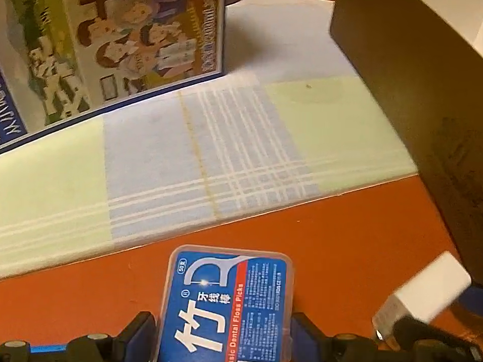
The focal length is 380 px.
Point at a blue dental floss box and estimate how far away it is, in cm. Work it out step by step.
Location: (227, 337)
Edge pixels: (159, 332), (287, 344)
Apparent span = √((287 − 159)² + (344 − 332)²) = 129 px
Real span ≈ 4.9 cm
Depth = focal length × real span ÷ apparent span = 380 × 4.9 ÷ 129 = 14.4 cm
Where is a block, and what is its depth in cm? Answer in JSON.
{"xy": [429, 296], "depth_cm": 17.2}
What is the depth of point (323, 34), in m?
0.388
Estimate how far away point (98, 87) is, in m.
0.281
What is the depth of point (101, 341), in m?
0.103
